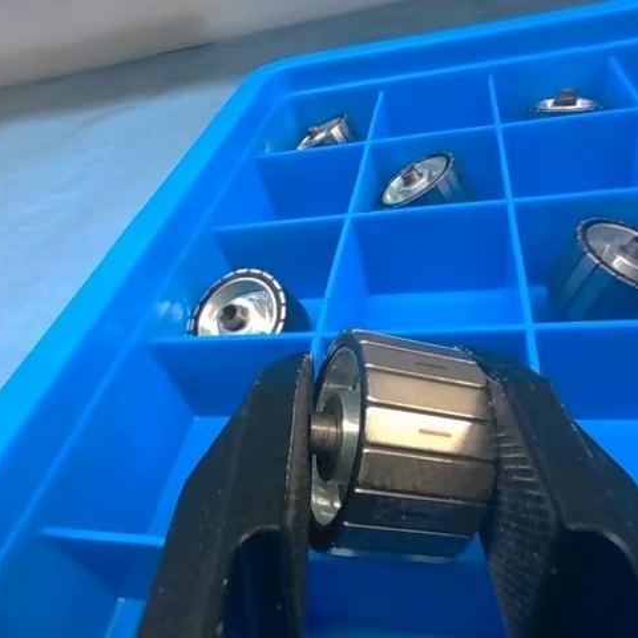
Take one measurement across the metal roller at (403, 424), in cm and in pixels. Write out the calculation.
True span ≈ 3.2 cm
Edges: (396, 553), (409, 340)
Apparent span = sqrt((409 - 396)^2 + (553 - 340)^2) = 213 px
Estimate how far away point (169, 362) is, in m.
0.15
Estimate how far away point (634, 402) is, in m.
0.13
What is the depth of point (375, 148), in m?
0.21
